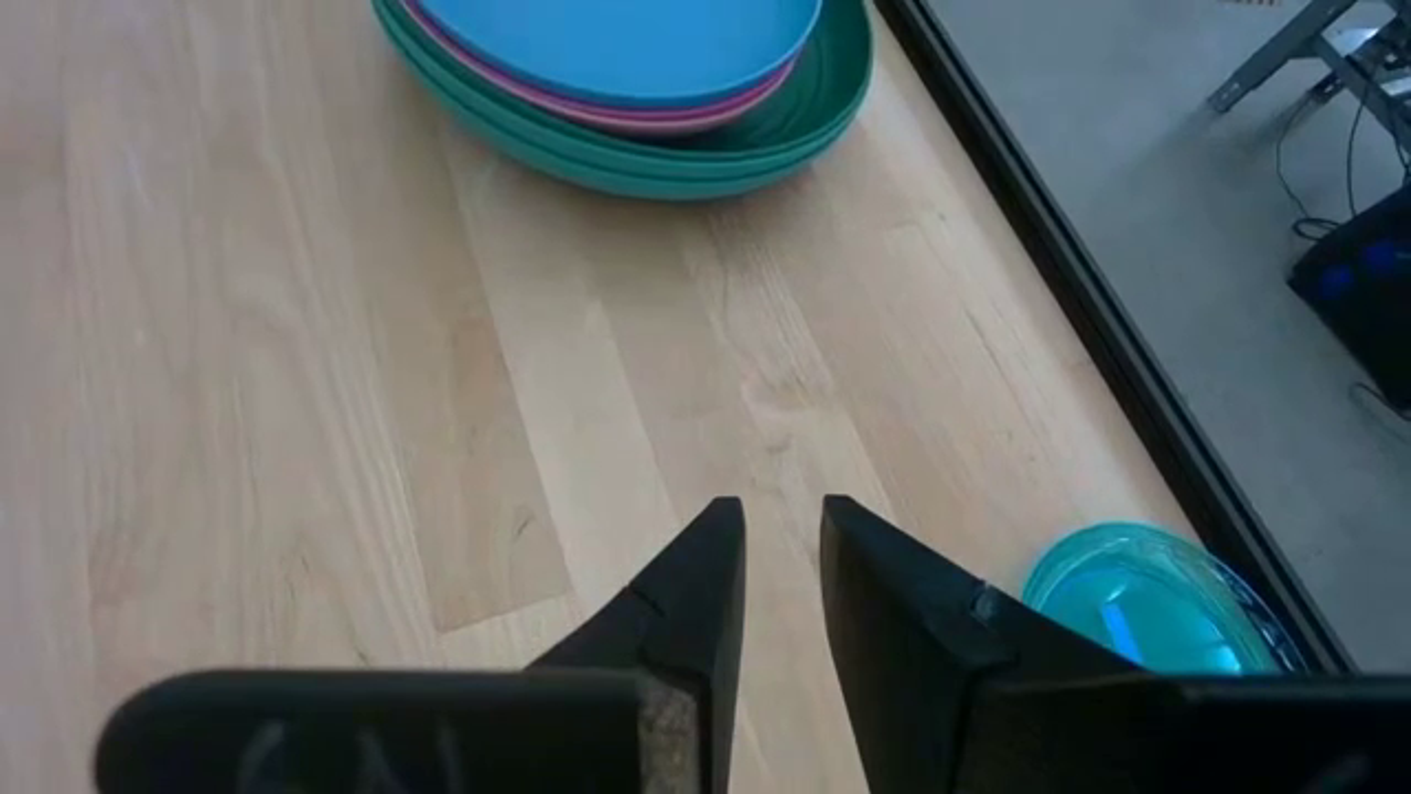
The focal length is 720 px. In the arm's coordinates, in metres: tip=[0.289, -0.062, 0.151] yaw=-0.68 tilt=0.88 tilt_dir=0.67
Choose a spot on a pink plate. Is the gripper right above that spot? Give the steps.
Pink plate: at (684, 120)
Spot straight below the gripper: (617, 673)
Offset right in the picture ≈ 0.005 m
Offset up in the picture ≈ 0.206 m
Picture right, in the arm's axes = (cos(yaw), sin(yaw)) = (cos(-0.68), sin(-0.68)) = (0.778, -0.629)
Picture up, in the arm's axes = (-sin(yaw), cos(yaw)) = (0.629, 0.778)
Move = offset right · picture right + offset up · picture up = 0.005 · (0.778, -0.629) + 0.206 · (0.629, 0.778) = (0.133, 0.157) m
Goal = tip + move = (0.289, -0.062) + (0.133, 0.157) = (0.422, 0.095) m
Length of the move = √(0.133² + 0.157²) = 0.206 m
Lined up (within 0.02 m)? 0.206 ≥ 0.02, so no
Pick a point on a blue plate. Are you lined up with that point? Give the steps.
Blue plate: at (625, 54)
Spot straight below the gripper: (617, 673)
Offset right in the picture ≈ -0.021 m
Offset up in the picture ≈ 0.256 m
Picture right, in the arm's axes = (cos(yaw), sin(yaw)) = (cos(-0.68), sin(-0.68)) = (0.778, -0.629)
Picture up, in the arm's axes = (-sin(yaw), cos(yaw)) = (0.629, 0.778)
Move = offset right · picture right + offset up · picture up = -0.021 · (0.778, -0.629) + 0.256 · (0.629, 0.778) = (0.145, 0.212) m
Goal = tip + move = (0.289, -0.062) + (0.145, 0.212) = (0.434, 0.150) m
Length of the move = √(0.145² + 0.212²) = 0.257 m
Lined up (within 0.02 m)? 0.257 ≥ 0.02, so no
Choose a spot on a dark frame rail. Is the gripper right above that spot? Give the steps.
Dark frame rail: at (1213, 499)
Spot straight below the gripper: (617, 673)
Offset right in the picture ≈ 0.285 m
Offset up in the picture ≈ 0.086 m
Picture right, in the arm's axes = (cos(yaw), sin(yaw)) = (cos(-0.68), sin(-0.68)) = (0.778, -0.629)
Picture up, in the arm's axes = (-sin(yaw), cos(yaw)) = (0.629, 0.778)
Move = offset right · picture right + offset up · picture up = 0.285 · (0.778, -0.629) + 0.086 · (0.629, 0.778) = (0.276, -0.112) m
Goal = tip + move = (0.289, -0.062) + (0.276, -0.112) = (0.565, -0.174) m
Length of the move = √(0.276² + (-0.112)²) = 0.298 m
Lined up (within 0.02 m)? 0.298 ≥ 0.02, so no
